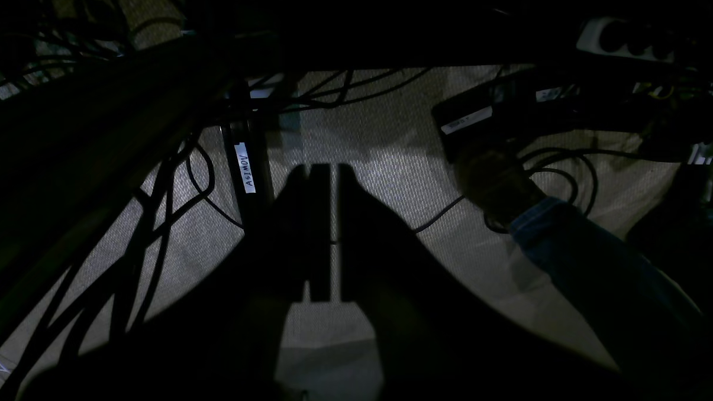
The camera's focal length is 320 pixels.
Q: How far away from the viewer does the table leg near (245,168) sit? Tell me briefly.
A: The camera is 55.1 cm from the table leg near (245,168).
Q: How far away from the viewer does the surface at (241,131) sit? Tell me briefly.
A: The camera is 52.0 cm from the surface at (241,131).
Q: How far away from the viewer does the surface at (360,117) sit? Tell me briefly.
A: The camera is 56.2 cm from the surface at (360,117).
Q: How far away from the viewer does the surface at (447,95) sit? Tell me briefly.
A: The camera is 55.5 cm from the surface at (447,95).
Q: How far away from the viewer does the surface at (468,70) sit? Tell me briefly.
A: The camera is 53.4 cm from the surface at (468,70).
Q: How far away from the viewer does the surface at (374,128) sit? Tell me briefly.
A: The camera is 57.3 cm from the surface at (374,128).
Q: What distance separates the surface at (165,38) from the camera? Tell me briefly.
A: The camera is 47.6 cm from the surface at (165,38).
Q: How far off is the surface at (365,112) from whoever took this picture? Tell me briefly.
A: It's 55.8 cm away.
